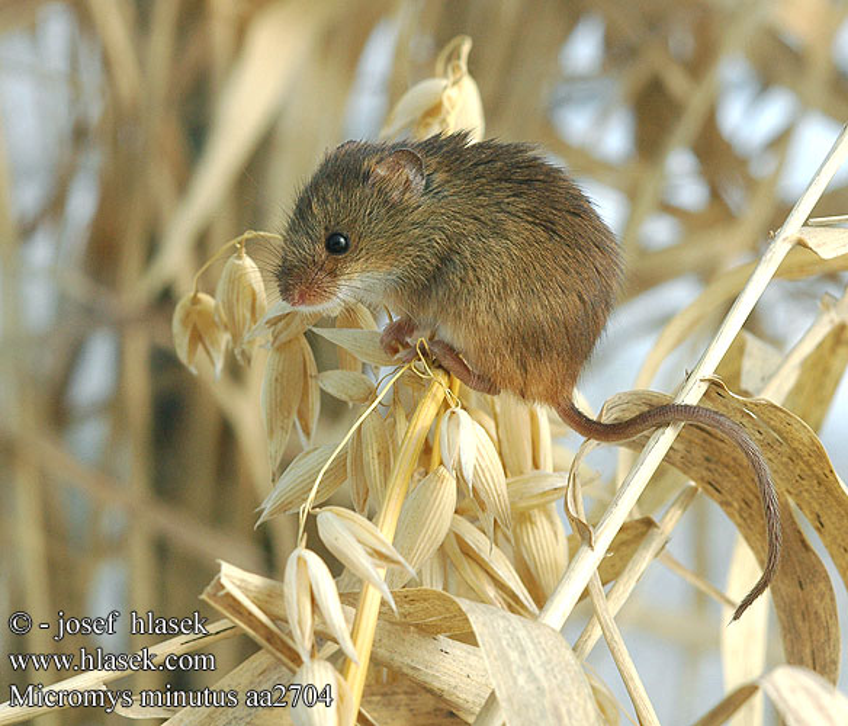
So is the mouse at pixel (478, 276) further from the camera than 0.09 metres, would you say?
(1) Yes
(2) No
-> (1) Yes
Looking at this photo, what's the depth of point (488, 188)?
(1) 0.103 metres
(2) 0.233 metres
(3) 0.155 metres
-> (2) 0.233 metres
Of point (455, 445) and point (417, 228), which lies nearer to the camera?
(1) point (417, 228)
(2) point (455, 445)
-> (2) point (455, 445)
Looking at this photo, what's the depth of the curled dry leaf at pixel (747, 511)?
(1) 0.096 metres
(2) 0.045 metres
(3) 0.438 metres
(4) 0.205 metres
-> (4) 0.205 metres
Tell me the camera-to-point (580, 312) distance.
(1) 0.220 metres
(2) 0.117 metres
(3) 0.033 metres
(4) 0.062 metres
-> (1) 0.220 metres
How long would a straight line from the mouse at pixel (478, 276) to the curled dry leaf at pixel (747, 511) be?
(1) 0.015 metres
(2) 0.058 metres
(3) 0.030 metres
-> (2) 0.058 metres
